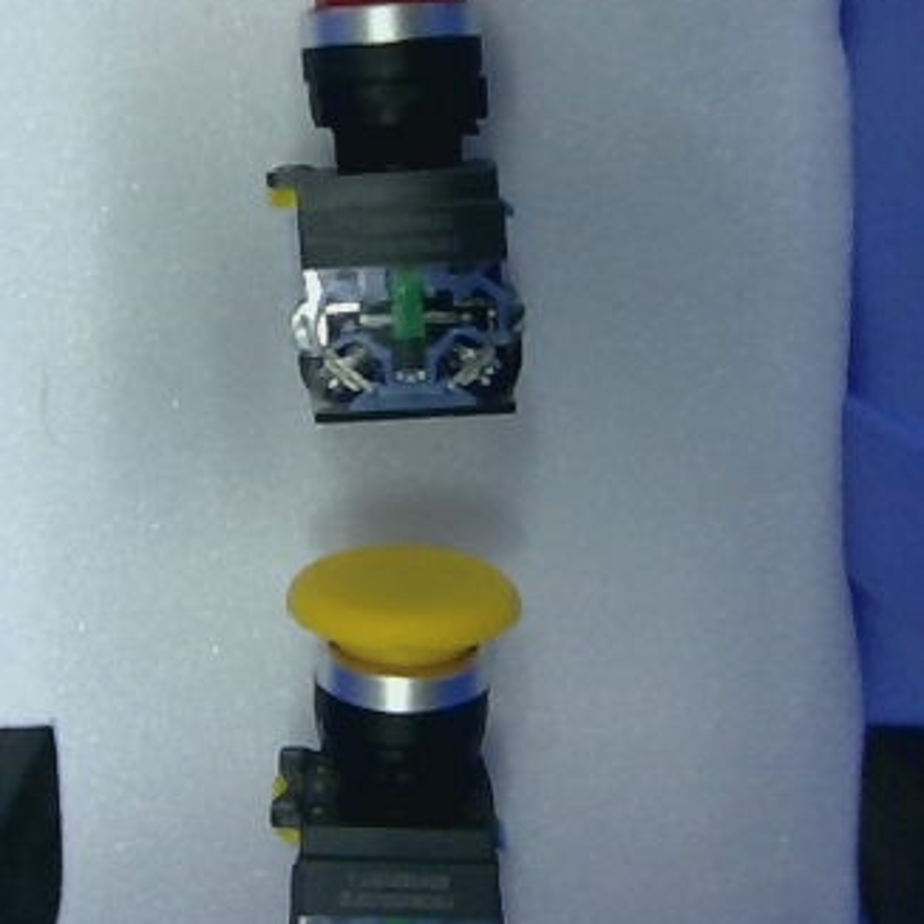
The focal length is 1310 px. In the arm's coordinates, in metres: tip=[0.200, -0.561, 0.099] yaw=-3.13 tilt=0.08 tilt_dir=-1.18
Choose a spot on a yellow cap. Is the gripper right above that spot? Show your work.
Yellow cap: at (403, 607)
Where the gripper would land: (460, 628)
Offset right in the picture ≈ -0.009 m
Offset up in the picture ≈ 0.002 m
Picture right, in the arm's axes = (cos(yaw), sin(yaw)) = (cos(-3.13), sin(-3.13)) = (-1.000, -0.012)
Picture up, in the arm's axes = (-sin(yaw), cos(yaw)) = (0.012, -1.000)
Move = offset right · picture right + offset up · picture up = -0.009 · (-1.000, -0.012) + 0.002 · (0.012, -1.000) = (0.009, -0.002) m
Goal = tip + move = (0.200, -0.561) + (0.009, -0.002) = (0.209, -0.563) m
Length of the move = √(0.009² + (-0.002)²) = 0.009 m
Lined up (within 0.02 m)? 0.009 < 0.02, so yes
